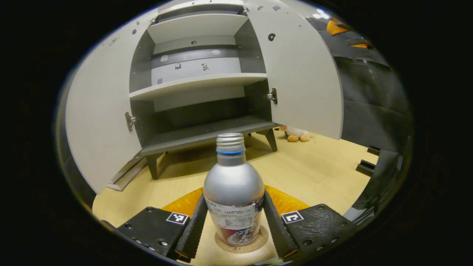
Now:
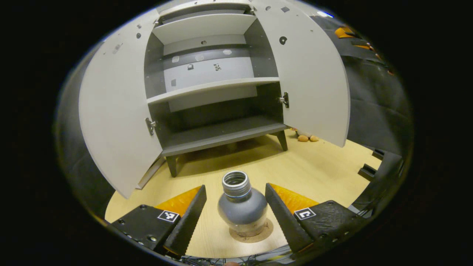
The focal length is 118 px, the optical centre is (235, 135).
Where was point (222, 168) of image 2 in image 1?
[206, 170]
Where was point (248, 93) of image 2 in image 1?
[235, 93]
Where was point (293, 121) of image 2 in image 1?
[282, 117]
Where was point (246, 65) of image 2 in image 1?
[234, 65]
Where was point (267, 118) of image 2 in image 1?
[255, 118]
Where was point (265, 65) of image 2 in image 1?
[253, 65]
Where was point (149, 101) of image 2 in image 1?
[131, 95]
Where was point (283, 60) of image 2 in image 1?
[271, 57]
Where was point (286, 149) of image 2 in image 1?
[275, 150]
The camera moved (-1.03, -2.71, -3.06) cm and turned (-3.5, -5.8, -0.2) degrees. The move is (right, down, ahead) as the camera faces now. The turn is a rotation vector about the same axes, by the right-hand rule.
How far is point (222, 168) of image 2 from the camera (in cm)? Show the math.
Match in image 1: (206, 170)
Lens distortion: too large to triangulate
Depth by eye ≈ 40.3 cm
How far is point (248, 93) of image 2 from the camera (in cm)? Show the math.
Match in image 1: (235, 93)
Lens distortion: too large to triangulate
Depth by eye ≈ 57.9 cm
